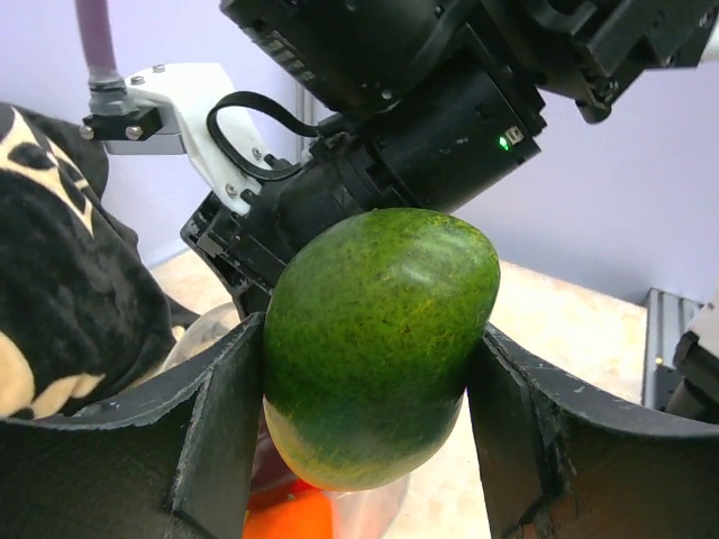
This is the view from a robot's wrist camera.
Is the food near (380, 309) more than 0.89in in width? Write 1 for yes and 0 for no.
1
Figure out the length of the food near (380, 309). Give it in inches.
It's about 3.4in long.
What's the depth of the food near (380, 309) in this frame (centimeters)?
Looks like 10.3cm.
